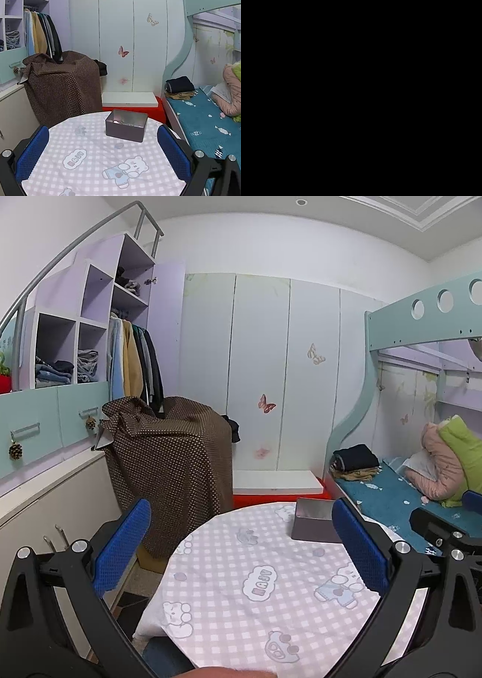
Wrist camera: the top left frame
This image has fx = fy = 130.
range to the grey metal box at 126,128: 18.1 inches
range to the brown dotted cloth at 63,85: 33.7 inches
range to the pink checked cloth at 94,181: 12.5 inches
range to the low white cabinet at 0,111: 24.2 inches
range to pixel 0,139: 23.3 inches
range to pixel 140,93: 64.5 inches
